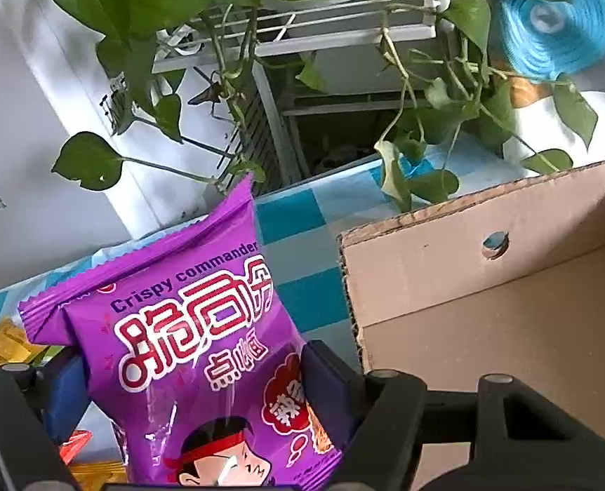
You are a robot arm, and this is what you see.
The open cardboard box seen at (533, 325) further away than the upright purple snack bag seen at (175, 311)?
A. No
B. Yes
B

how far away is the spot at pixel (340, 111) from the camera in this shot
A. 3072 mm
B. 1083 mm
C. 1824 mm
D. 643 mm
D

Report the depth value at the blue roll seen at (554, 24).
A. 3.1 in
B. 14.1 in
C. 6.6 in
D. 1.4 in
B

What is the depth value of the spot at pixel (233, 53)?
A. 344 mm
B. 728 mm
A

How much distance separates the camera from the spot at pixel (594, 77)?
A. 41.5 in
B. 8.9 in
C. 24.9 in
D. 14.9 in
D

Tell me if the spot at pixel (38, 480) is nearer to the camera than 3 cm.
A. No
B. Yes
A

